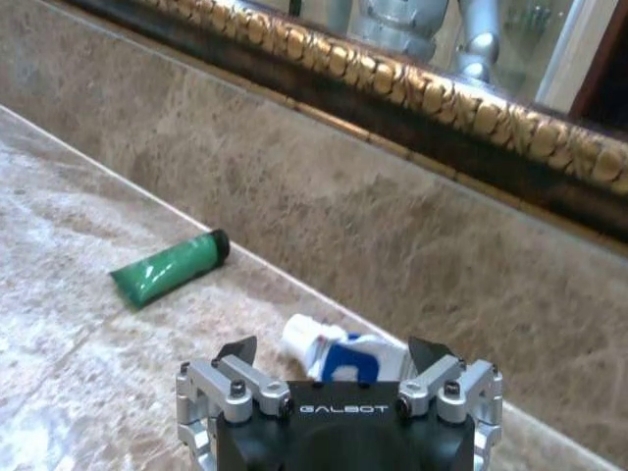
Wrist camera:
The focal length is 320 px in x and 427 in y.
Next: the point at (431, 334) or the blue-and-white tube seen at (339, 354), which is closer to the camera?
The blue-and-white tube seen at (339, 354)
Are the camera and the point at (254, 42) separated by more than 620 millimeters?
No
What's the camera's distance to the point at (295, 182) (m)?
0.31 meters
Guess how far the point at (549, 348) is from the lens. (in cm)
26 centimeters
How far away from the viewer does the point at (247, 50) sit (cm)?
29 centimeters
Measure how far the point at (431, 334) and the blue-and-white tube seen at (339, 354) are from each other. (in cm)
11 centimeters
